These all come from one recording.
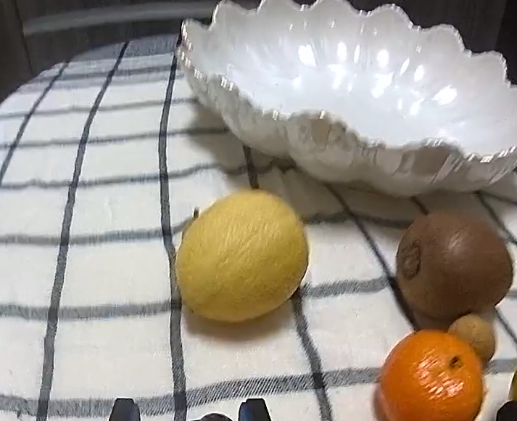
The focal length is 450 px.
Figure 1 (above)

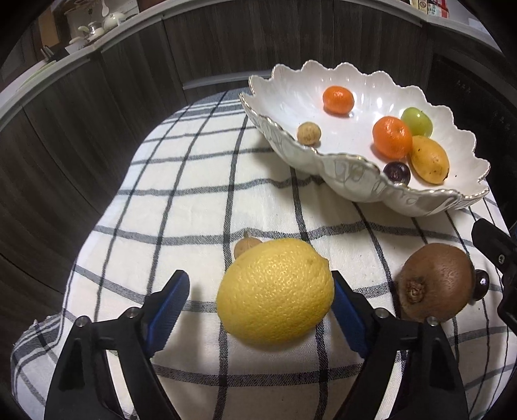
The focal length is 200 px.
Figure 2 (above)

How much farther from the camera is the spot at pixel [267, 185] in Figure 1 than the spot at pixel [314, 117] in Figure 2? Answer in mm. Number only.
61
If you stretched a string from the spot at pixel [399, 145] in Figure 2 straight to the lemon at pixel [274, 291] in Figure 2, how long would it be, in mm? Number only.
188
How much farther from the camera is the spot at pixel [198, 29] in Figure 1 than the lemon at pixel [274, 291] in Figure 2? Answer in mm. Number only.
272
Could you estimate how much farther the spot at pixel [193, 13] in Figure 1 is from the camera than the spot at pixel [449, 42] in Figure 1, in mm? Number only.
429
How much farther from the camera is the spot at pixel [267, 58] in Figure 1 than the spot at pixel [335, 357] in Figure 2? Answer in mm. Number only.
310
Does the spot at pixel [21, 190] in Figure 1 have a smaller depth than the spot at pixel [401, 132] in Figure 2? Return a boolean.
False
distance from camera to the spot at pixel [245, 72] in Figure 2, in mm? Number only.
592
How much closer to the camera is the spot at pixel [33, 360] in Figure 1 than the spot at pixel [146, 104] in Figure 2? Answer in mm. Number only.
517
